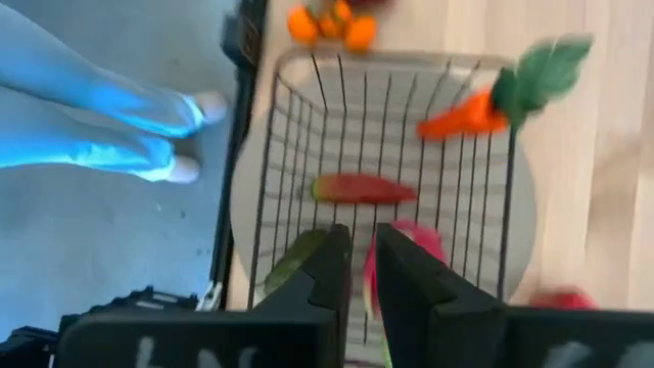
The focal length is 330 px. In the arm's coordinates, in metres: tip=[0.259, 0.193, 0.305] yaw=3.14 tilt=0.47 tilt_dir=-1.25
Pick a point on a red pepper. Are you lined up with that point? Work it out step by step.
Red pepper: pixel (364, 189)
Where the gripper would land: (374, 219)
Error right in the image ~ -0.011 m
Error up in the image ~ 0.035 m
Image right, in the arm's axes = (cos(yaw), sin(yaw)) = (cos(3.14), sin(3.14)) = (-1.000, 0.002)
Image up, in the arm's axes = (-sin(yaw), cos(yaw)) = (-0.002, -1.000)
Move = error right * image right + error up * image up = -0.011 * (-1.000, 0.002) + 0.035 * (-0.002, -1.000) = (0.011, -0.035) m
Target = tip + move = (0.259, 0.193) + (0.011, -0.035) = (0.270, 0.158) m
Length of the move = sqrt(0.011**2 + (-0.035)**2) = 0.037 m
Lined up (within 0.02 m)? 0.037 >= 0.02, so no
